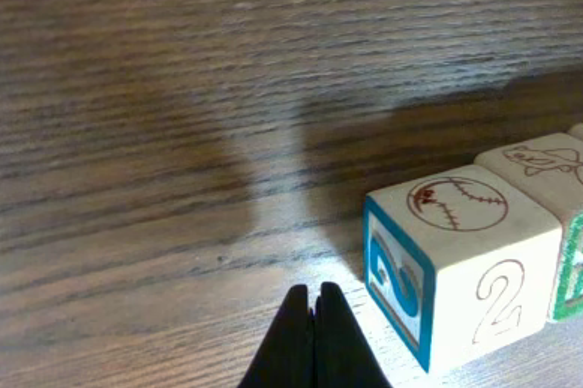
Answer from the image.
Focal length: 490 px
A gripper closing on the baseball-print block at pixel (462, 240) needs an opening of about 4.3 centimeters.
